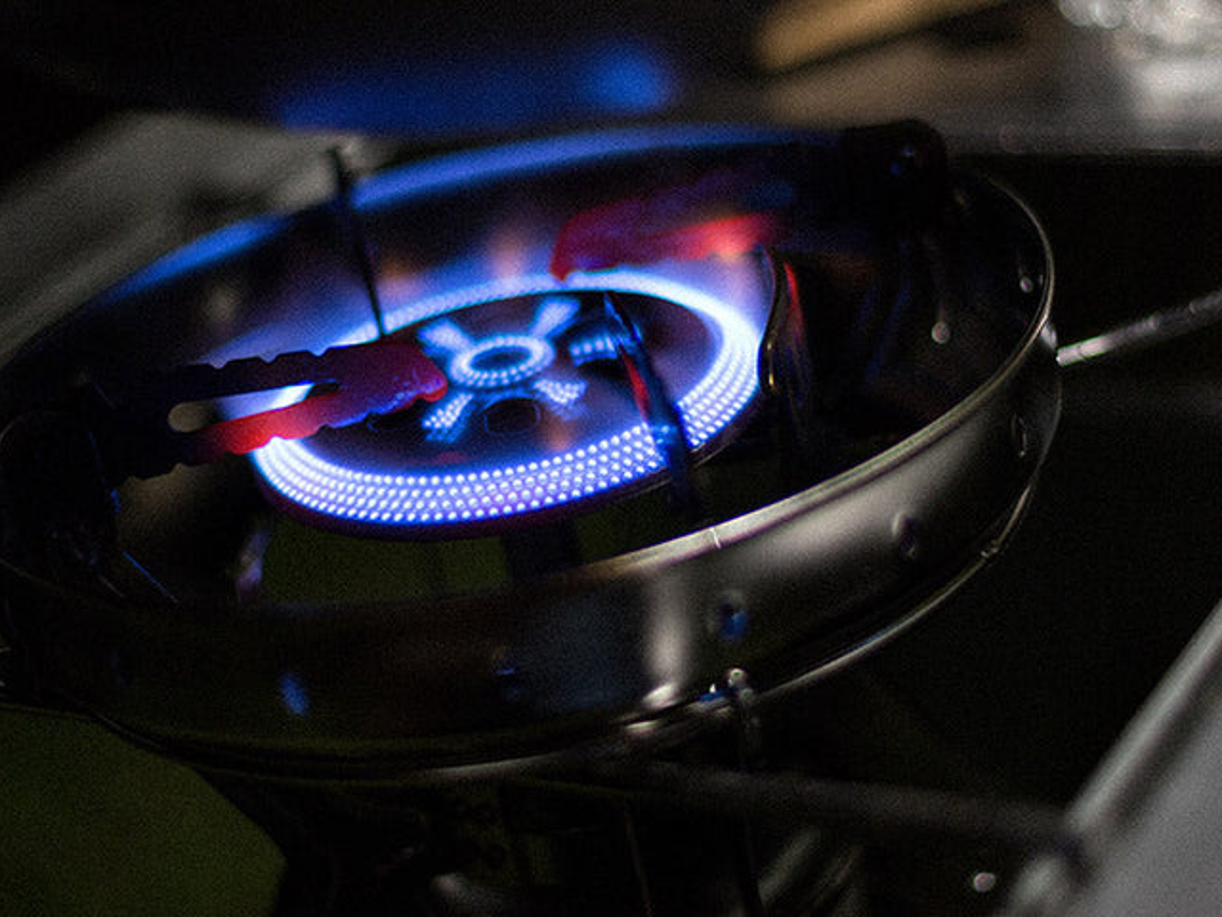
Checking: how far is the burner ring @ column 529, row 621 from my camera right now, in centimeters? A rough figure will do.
Depth: 56 centimeters.
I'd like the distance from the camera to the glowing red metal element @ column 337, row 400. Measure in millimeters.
665 millimeters, roughly.
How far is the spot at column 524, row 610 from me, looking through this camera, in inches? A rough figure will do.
Roughly 22 inches.
